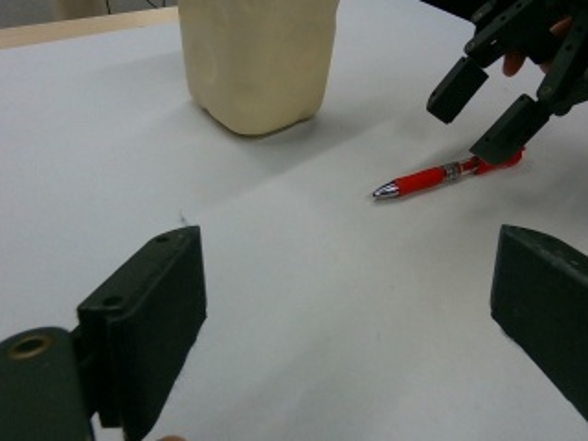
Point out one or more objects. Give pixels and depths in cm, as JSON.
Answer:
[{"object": "pen", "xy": [429, 179], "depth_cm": 25.9}, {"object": "cup", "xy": [261, 63], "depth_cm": 24.0}]

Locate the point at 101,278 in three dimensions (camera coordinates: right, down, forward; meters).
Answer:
(-0.090, 0.027, 0.193)

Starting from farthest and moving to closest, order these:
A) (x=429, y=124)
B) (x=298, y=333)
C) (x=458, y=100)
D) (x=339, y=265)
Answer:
(x=429, y=124), (x=458, y=100), (x=339, y=265), (x=298, y=333)

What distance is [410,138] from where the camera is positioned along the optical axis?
1.016 ft

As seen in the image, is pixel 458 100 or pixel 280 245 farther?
pixel 458 100

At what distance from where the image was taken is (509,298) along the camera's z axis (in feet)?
0.295

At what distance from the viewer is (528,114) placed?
208 millimetres

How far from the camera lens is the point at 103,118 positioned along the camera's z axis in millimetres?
285

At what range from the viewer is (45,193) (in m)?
0.229

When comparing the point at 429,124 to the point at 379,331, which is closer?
the point at 379,331

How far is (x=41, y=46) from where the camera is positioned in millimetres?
351

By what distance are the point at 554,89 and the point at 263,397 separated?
203mm

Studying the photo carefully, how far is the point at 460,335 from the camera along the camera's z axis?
188mm

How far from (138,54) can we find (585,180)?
388mm

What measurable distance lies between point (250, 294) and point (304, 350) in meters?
0.038

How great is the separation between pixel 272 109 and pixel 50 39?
281 millimetres

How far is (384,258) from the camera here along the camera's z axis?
8.62 inches

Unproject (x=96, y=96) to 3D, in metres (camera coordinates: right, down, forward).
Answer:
(-0.146, -0.092, 0.305)
